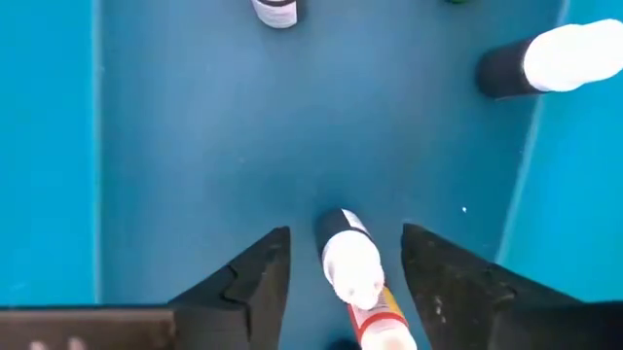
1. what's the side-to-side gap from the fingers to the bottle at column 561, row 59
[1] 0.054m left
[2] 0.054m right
2
